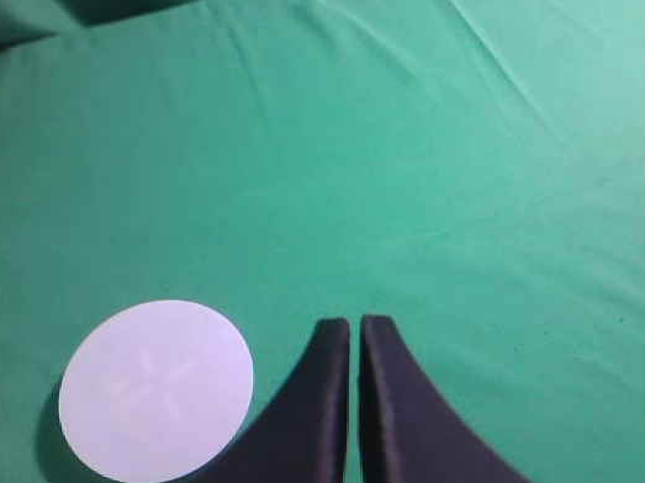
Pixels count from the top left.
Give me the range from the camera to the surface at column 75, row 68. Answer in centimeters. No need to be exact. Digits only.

59

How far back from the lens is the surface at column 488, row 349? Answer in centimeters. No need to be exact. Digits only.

40

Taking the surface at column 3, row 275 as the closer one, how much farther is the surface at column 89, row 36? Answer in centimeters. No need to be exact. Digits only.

15

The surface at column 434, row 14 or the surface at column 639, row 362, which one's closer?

surface at column 639, row 362

